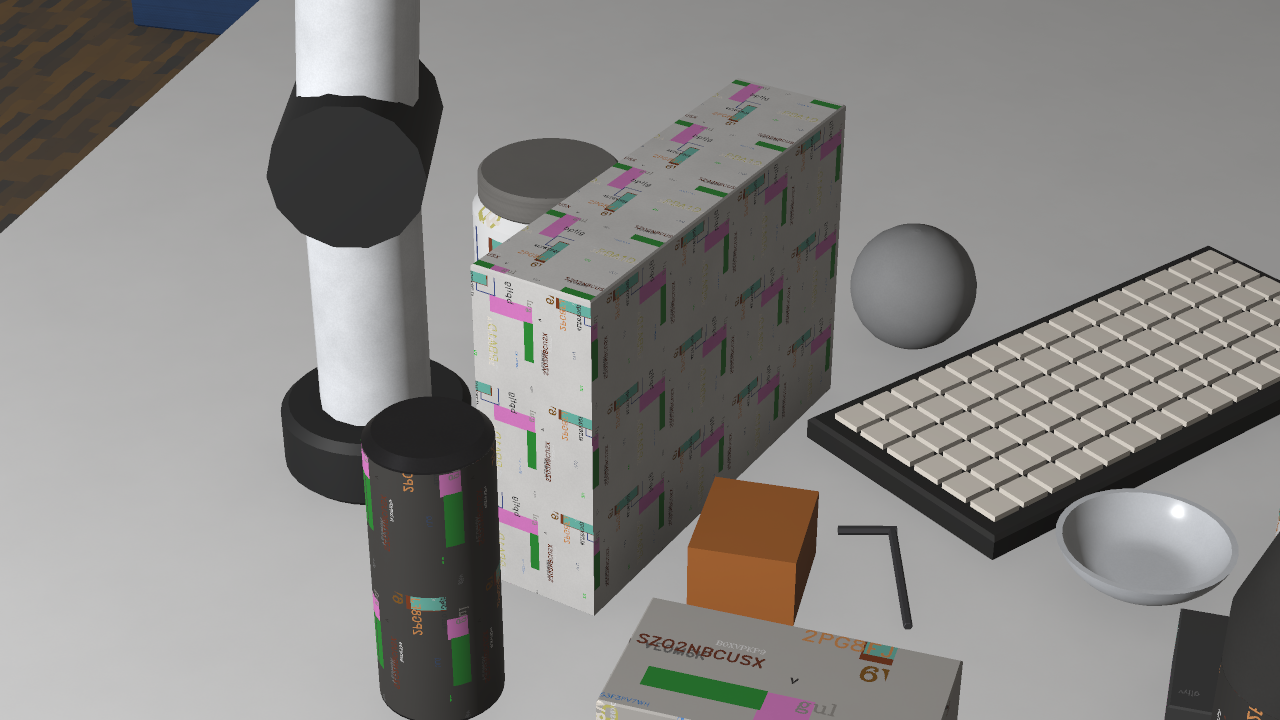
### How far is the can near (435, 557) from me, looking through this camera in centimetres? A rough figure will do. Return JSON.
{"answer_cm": 87}

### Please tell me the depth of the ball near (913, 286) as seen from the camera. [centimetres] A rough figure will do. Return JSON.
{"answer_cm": 114}

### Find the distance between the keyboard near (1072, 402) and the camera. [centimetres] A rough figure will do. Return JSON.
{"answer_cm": 111}

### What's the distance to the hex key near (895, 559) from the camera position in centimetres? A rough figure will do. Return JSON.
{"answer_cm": 102}

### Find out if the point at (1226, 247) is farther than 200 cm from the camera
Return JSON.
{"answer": false}

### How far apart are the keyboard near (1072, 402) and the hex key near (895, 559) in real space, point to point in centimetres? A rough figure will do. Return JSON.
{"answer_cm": 15}

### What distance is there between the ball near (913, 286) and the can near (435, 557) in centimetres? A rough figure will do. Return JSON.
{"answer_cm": 37}

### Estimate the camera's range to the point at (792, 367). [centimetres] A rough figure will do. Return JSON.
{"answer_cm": 110}

